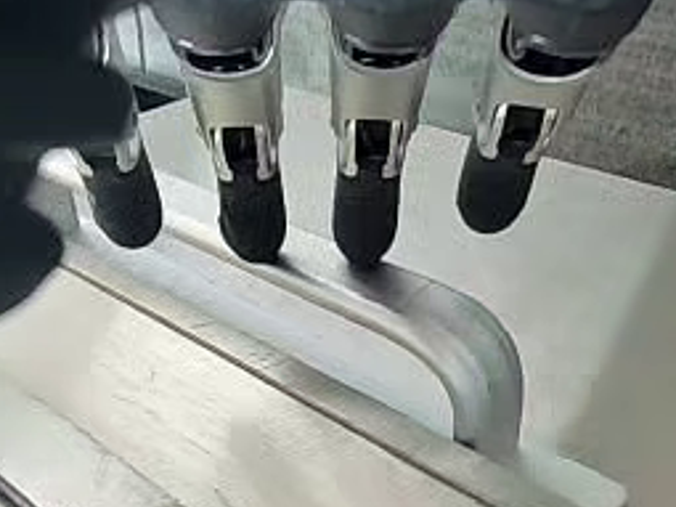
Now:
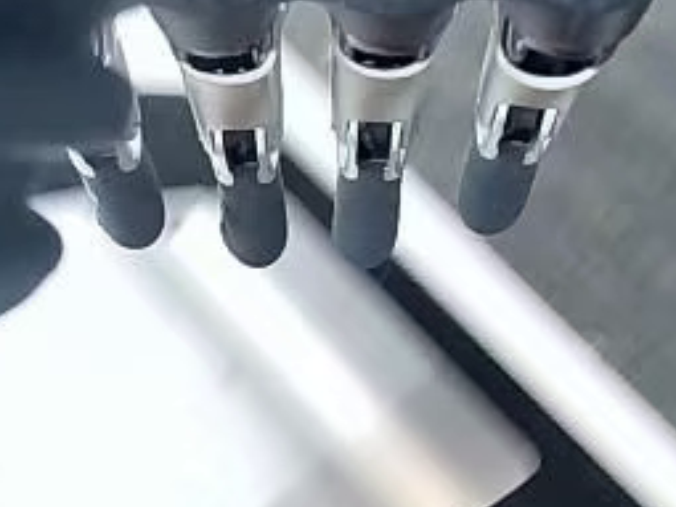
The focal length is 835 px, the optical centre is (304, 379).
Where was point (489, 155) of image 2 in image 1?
on the gripper
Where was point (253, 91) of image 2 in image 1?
on the gripper
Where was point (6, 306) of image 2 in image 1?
on the gripper
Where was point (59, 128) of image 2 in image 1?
on the gripper
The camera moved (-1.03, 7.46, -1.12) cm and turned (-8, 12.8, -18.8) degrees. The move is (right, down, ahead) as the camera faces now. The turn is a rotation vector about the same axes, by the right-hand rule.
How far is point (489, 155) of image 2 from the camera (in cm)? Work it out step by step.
Match in image 1: it moves with the camera, so can't triangulate
Depth ≈ 15.2 cm
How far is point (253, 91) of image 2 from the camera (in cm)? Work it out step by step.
Match in image 1: it moves with the camera, so can't triangulate
Depth ≈ 11.9 cm
